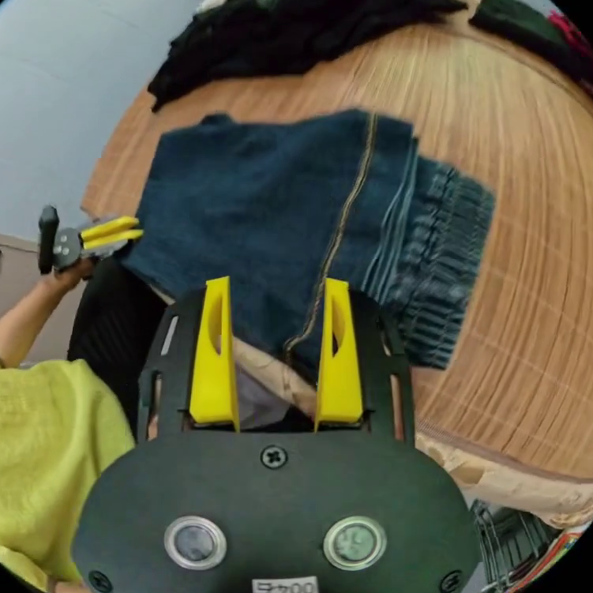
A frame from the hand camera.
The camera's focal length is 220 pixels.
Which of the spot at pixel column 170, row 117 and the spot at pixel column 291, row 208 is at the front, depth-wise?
The spot at pixel column 291, row 208.
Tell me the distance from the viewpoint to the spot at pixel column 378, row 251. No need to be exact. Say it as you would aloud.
Eighteen centimetres.
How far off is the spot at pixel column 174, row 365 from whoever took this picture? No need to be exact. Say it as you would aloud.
Seven centimetres.
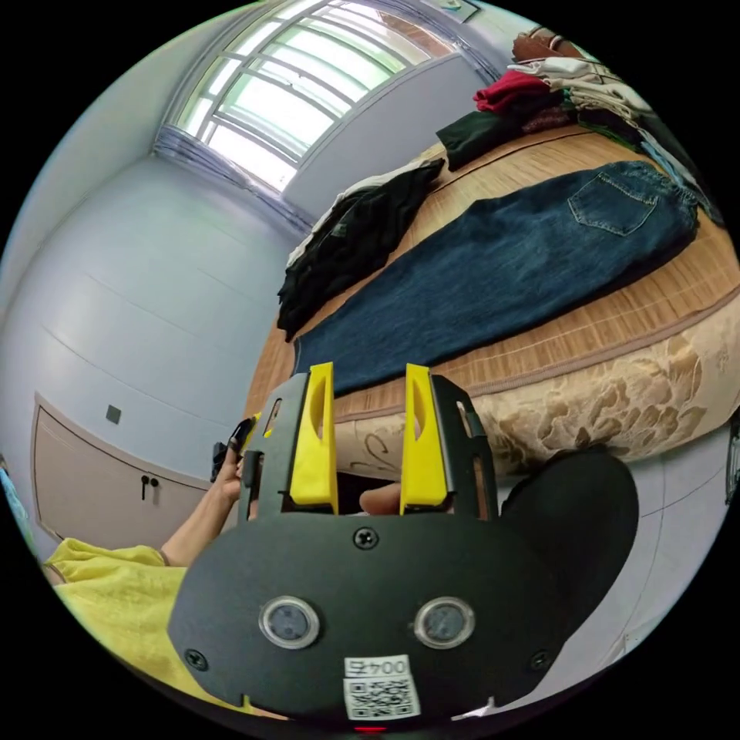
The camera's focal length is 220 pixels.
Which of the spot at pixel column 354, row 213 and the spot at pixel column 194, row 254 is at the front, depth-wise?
The spot at pixel column 354, row 213.
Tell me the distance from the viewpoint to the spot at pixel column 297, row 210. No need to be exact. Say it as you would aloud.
One hundred seventy-three centimetres.
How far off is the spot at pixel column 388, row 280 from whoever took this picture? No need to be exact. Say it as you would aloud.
Forty-five centimetres.
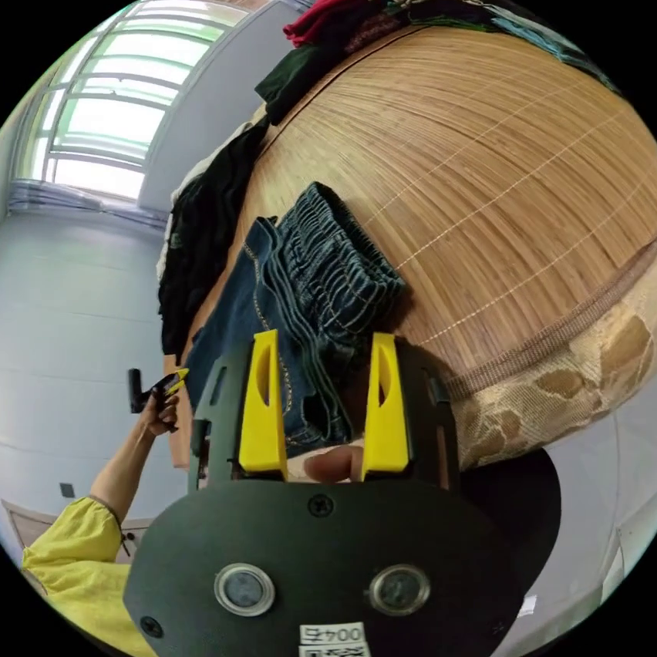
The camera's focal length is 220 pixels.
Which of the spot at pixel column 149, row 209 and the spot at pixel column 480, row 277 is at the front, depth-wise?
The spot at pixel column 480, row 277.
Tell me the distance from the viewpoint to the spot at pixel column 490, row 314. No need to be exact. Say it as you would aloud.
Eleven centimetres.
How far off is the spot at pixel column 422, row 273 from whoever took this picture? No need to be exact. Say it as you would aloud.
Fourteen centimetres.
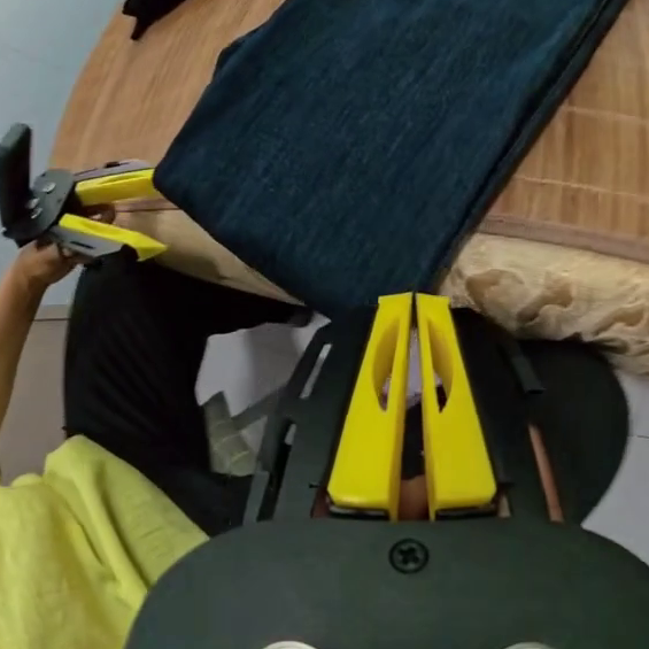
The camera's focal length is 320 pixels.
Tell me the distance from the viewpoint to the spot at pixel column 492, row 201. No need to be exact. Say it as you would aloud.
Twenty-two centimetres.
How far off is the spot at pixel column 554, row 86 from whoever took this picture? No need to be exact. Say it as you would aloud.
Seventeen centimetres.
